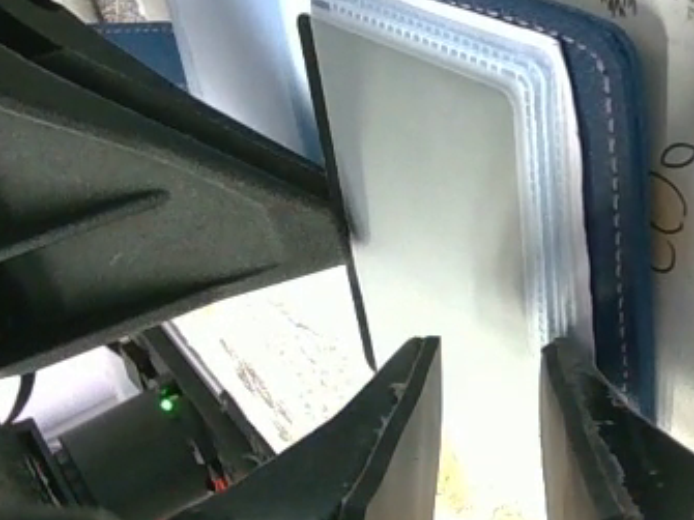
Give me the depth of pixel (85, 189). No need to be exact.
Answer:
Looking through the camera, pixel (85, 189) is about 7 inches away.
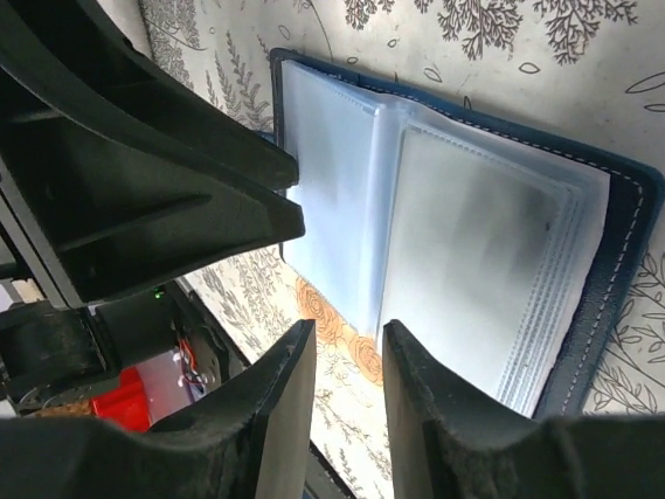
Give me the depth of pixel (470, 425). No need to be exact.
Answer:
Looking through the camera, pixel (470, 425) is about 3 inches away.
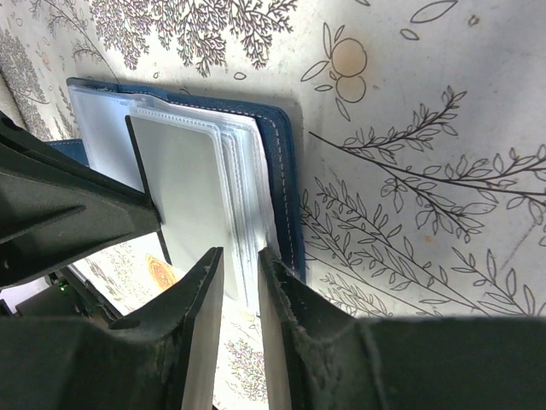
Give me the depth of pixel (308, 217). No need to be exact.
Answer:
Looking through the camera, pixel (308, 217) is about 5 inches away.
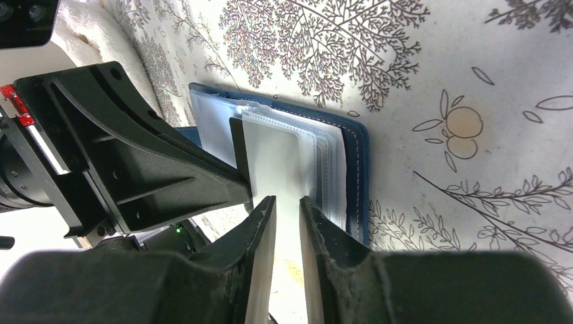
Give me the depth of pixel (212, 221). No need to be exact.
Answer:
Looking through the camera, pixel (212, 221) is about 14 inches away.
